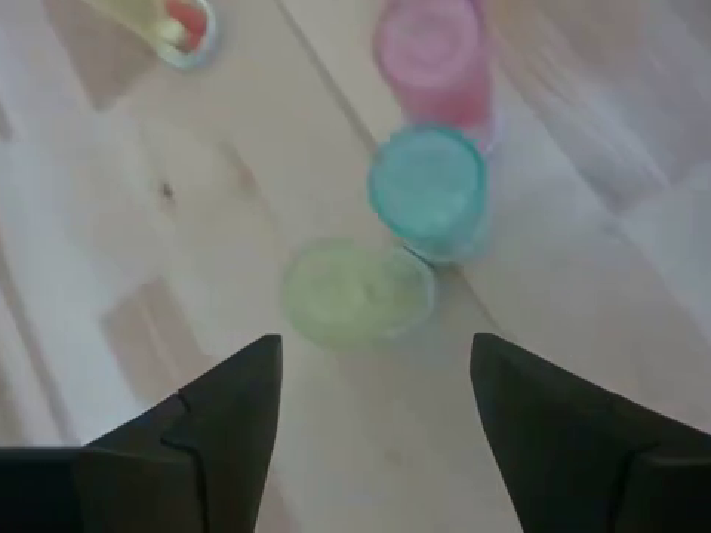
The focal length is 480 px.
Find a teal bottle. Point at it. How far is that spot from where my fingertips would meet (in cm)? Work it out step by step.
Where the fingertips would meet: at (379, 351), depth ≈ 10.9 cm
Teal bottle: at (428, 187), depth ≈ 9.2 cm
Forward = object depth - fingertip depth = 9.2 - 10.9 = -1.7 cm
Right of the fingertips ≈ 0.8 cm
Down from the fingertips ≈ -3.4 cm
Total distance = sqrt(forward^2 + right^2 + down^2) = sqrt((-1.7)^2 + 0.8^2 + (-3.4)^2) = 3.9 cm
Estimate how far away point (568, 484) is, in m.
0.070
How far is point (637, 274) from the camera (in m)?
0.132
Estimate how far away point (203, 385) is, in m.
0.077
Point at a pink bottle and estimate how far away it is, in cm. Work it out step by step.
Position in the image: (433, 59)
Edge pixels: (378, 67), (488, 67)
Size in pixels = 488 - 378 = 110 px
Actual size ≈ 2.3 cm
Depth = focal length * actual size / size in pixels = 480 * 2.3 / 110 = 10.0 cm
